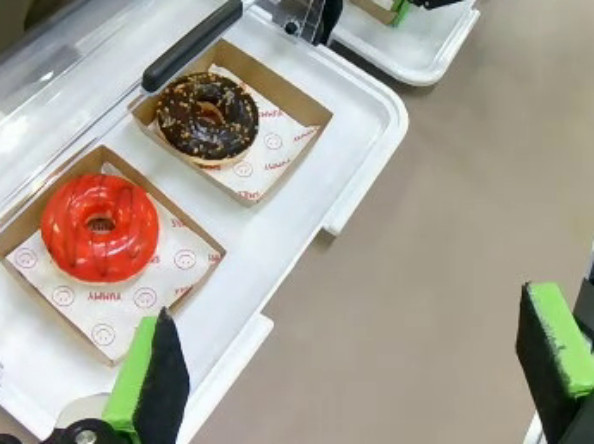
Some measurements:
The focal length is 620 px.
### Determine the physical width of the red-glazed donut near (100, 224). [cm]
The red-glazed donut near (100, 224): about 9.5 cm.

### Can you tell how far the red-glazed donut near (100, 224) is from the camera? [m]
I'd estimate 0.497 m.

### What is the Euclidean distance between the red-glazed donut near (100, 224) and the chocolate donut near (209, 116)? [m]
About 0.154 m.

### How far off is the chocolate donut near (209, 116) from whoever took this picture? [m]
0.591 m.

